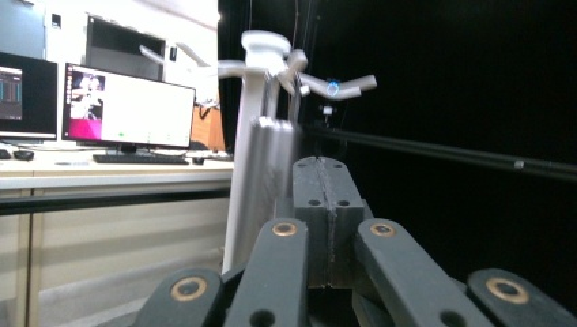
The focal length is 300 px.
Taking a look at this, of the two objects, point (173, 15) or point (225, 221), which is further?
point (173, 15)

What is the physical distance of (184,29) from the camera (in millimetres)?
4133

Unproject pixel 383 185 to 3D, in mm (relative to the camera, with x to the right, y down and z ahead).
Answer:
(367, 87, 1154)

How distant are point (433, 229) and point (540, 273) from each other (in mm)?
293

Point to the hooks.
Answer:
[300, 75]

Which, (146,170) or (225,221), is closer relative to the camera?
(146,170)

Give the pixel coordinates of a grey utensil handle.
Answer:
(268,160)

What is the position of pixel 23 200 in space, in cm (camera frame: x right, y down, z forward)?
(-68.5, 9.6, 75.7)

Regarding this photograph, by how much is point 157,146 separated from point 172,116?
18.0 cm

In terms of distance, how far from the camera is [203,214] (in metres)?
1.64

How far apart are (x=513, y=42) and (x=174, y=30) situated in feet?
13.68

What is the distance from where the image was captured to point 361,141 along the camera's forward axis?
1178 millimetres

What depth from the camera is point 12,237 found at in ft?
3.46

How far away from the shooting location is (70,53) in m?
3.33

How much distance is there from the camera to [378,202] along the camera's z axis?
116.5 cm

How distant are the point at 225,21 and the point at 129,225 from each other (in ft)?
3.95

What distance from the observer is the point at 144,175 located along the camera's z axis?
4.267ft

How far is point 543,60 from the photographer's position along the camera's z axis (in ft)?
2.62

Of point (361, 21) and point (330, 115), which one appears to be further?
point (330, 115)
